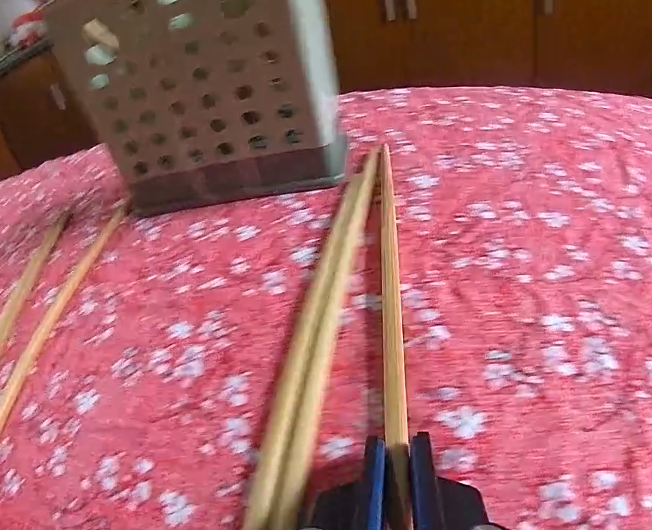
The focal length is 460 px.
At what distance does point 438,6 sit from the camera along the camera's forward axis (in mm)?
1126

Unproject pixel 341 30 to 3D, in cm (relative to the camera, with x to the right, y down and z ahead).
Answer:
(2.1, -68.4, 121.2)

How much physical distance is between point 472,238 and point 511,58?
1266 millimetres

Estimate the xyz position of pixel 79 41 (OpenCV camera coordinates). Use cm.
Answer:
(-12.8, -11.7, 18.9)

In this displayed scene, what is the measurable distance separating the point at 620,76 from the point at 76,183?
57.72 inches

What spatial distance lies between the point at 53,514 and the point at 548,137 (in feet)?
1.025

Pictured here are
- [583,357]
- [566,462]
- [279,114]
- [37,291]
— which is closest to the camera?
[566,462]

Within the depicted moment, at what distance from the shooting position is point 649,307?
14.3 cm

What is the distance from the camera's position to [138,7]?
0.584 feet

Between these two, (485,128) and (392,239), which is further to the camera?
(485,128)

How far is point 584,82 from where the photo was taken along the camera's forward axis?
1192mm

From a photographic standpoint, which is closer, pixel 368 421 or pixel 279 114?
pixel 368 421

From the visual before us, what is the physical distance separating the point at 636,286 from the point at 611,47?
1364mm

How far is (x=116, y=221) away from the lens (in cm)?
26.7

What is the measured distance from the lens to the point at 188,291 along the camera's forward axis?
0.671 ft

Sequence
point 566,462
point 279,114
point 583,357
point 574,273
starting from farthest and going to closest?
point 279,114 → point 574,273 → point 583,357 → point 566,462

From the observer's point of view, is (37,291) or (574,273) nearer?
(574,273)

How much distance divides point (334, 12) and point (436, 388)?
129.0cm

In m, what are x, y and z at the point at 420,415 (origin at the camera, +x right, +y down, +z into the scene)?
(0.029, 0.046, 0.134)

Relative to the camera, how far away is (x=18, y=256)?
28.7cm

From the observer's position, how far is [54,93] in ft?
4.523

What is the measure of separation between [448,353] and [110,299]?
0.546 ft

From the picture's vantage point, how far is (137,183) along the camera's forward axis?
25.5 centimetres
